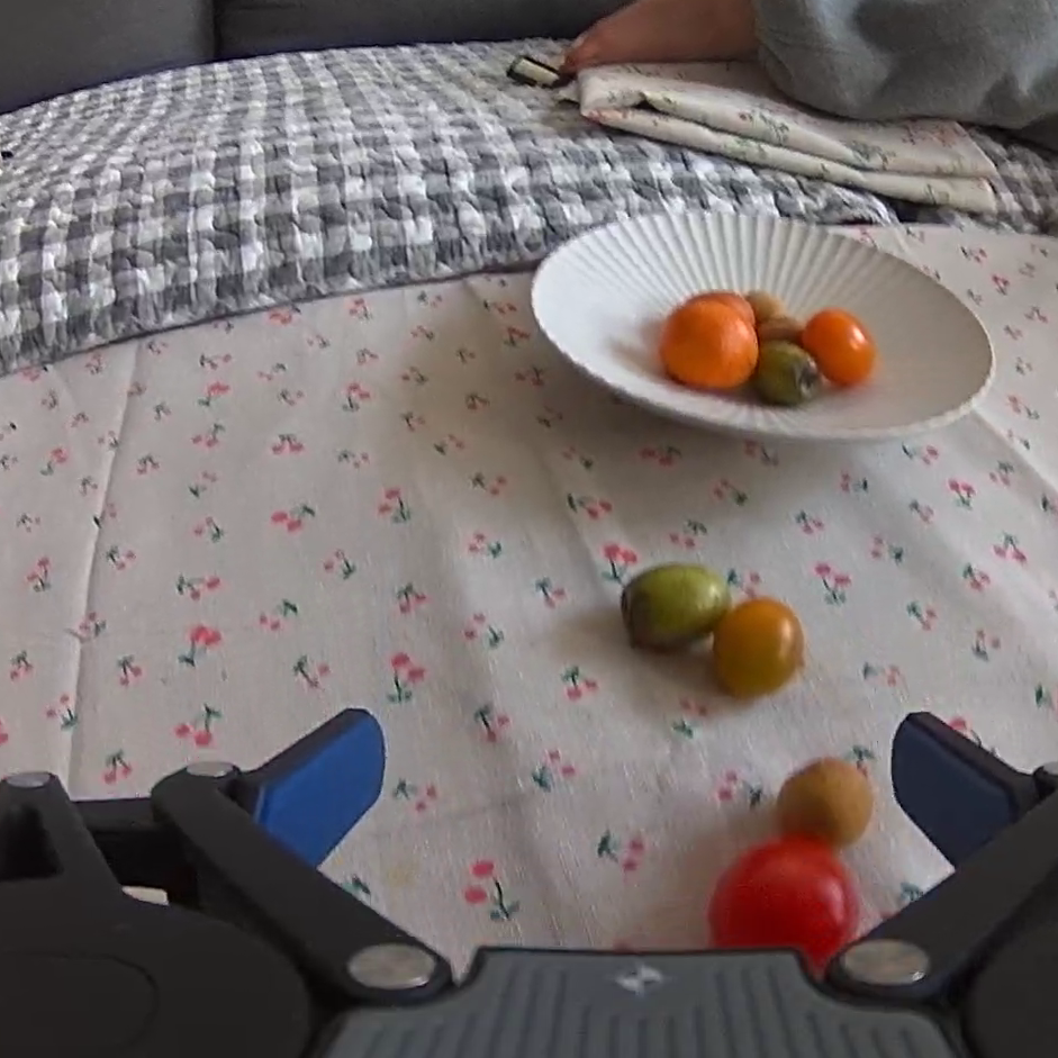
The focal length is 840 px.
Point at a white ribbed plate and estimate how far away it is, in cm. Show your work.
Pixel: (919, 319)
Edges: (532, 284), (993, 373)
Apparent size = sqrt((993 - 532)^2 + (373 - 284)^2) = 470 px
Physical size ≈ 21.6 cm
Distance = focal length * physical size / apparent size = 840 * 21.6 / 470 = 38.6 cm
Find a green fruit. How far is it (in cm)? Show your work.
Pixel: (674, 606)
Edges: (622, 608), (729, 608)
Apparent size = 729 - 622 = 107 px
Physical size ≈ 3.5 cm
Distance = focal length * physical size / apparent size = 840 * 3.5 / 107 = 27.5 cm
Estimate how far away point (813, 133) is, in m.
0.536
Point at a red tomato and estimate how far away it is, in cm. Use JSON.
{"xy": [784, 904], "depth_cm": 18.6}
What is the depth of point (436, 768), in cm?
24.1
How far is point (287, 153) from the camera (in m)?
0.454
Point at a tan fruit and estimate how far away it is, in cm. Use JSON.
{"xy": [825, 799], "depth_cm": 21.2}
